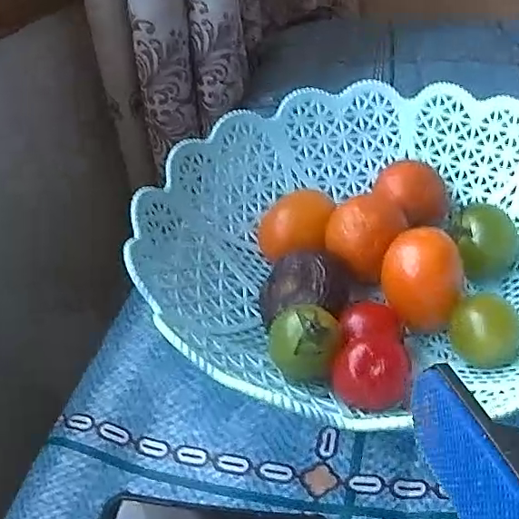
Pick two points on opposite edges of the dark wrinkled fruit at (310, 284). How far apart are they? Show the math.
Real size ≈ 3.8 cm
Opposite edges: (260, 292), (350, 278)
Apparent size = √((350 − 260)² + (292 − 278)²) = 91 px
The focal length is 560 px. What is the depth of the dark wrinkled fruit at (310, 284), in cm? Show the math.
Distance from the camera = focal length × real size / apparent size = 560 × 3.8 / 91 = 23.4 cm
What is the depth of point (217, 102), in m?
0.37
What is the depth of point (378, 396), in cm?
17.1
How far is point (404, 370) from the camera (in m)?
0.17
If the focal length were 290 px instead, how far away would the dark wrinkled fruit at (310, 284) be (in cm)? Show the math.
Distance from the camera = focal length × real size / apparent size = 290 × 3.8 / 91 = 12.1 cm
